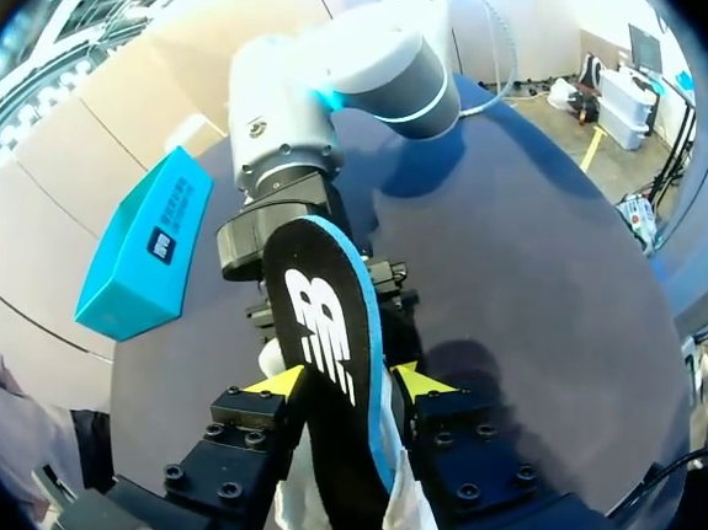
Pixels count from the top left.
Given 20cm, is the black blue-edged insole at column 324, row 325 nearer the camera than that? Yes.
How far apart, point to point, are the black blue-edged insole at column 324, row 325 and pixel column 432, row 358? 14.7cm.
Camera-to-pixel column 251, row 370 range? 26.1cm.
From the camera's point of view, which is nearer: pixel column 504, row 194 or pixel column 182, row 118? Pixel column 504, row 194.
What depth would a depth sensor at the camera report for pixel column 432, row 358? 20.8cm.
